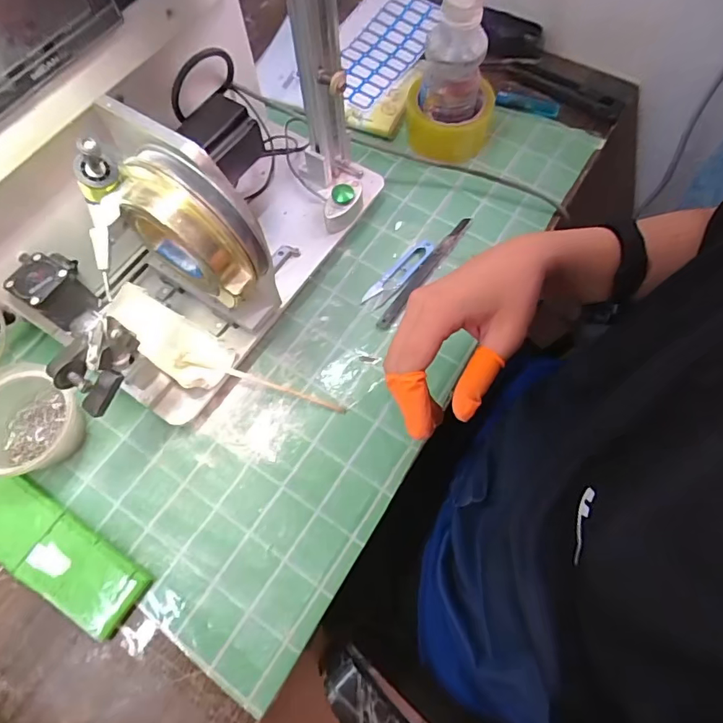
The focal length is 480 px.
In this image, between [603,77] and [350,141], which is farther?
[603,77]

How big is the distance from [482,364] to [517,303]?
50mm

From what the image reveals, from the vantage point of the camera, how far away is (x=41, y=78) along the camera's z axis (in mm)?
313

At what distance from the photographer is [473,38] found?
472 mm

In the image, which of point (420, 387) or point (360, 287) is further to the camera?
point (360, 287)

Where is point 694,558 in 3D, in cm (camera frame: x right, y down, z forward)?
(14.0, 8.3, 20.2)

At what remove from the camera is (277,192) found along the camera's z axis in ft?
1.734

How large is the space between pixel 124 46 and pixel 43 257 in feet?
0.593

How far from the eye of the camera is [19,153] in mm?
325

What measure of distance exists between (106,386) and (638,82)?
712mm

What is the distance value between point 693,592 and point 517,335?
0.184 m

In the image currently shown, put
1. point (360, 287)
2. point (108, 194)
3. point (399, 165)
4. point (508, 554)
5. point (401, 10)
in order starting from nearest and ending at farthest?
point (108, 194) → point (508, 554) → point (360, 287) → point (399, 165) → point (401, 10)

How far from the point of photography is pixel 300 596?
39.8cm

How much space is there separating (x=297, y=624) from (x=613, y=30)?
0.747 metres

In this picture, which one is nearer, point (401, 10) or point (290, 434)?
point (290, 434)

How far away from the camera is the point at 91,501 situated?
43.0 cm

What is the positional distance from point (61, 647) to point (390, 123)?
0.623m

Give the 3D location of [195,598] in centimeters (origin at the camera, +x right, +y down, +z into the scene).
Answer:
(-13.9, 19.8, 39.9)

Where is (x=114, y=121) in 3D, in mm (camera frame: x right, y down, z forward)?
(-174, -170, 338)

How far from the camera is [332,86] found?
41.8cm

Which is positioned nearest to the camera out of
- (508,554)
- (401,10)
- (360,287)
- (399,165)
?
(508,554)

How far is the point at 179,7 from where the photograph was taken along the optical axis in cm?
37.0

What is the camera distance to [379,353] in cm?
47.8
